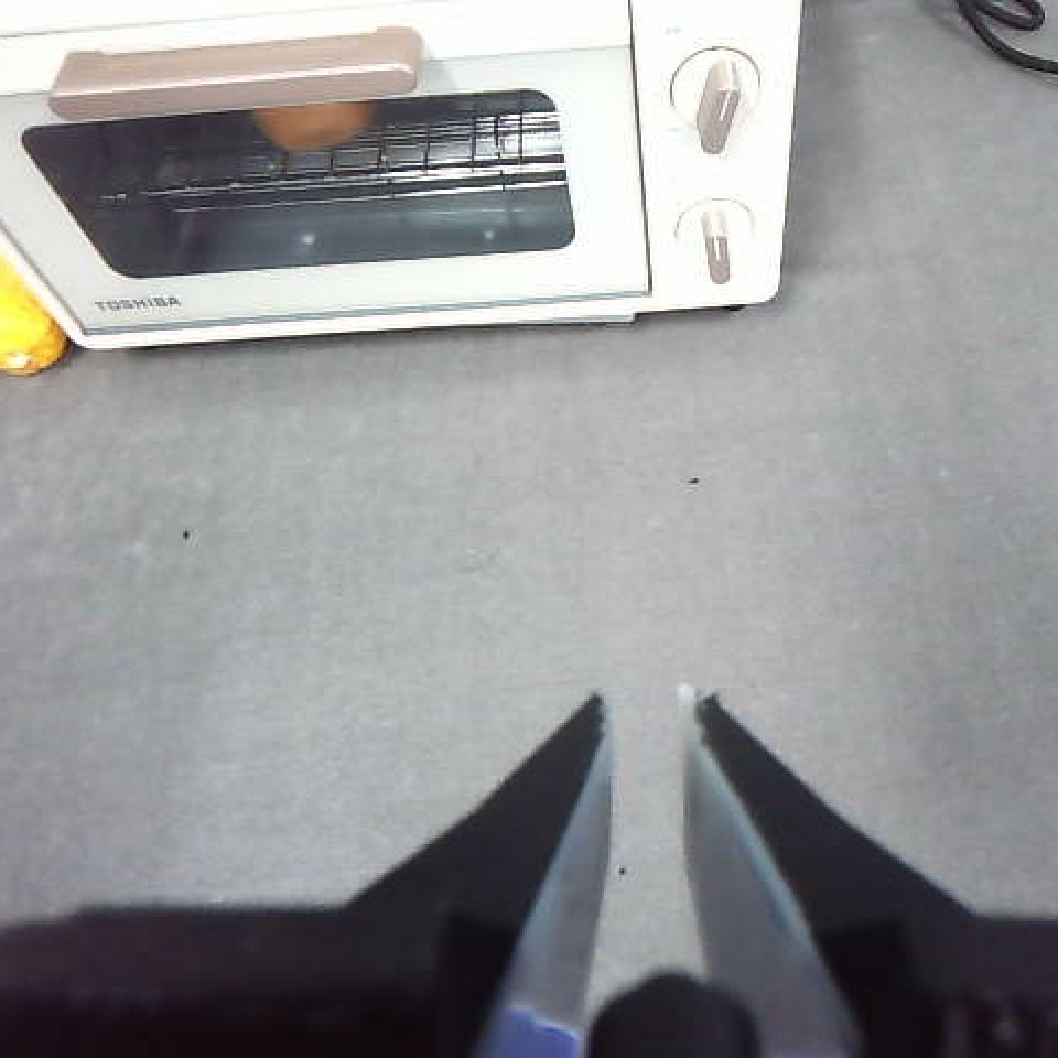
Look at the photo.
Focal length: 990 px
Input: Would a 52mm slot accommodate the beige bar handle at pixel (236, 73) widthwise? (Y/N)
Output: Y
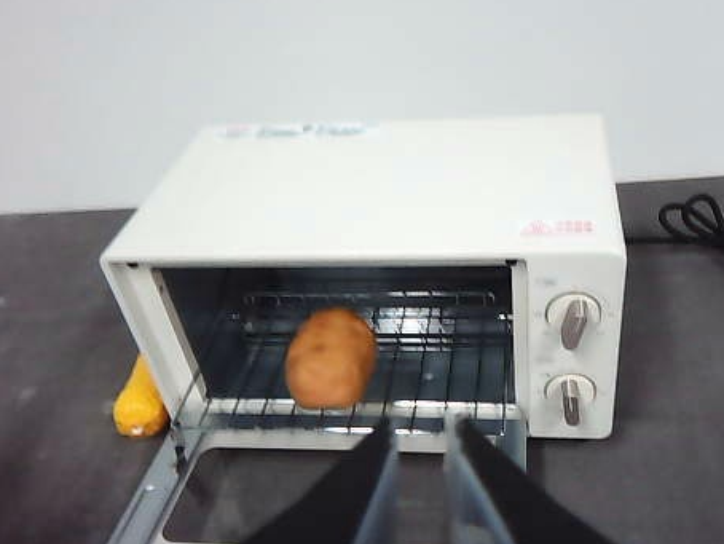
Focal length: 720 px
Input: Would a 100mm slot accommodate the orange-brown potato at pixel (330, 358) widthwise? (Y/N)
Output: Y
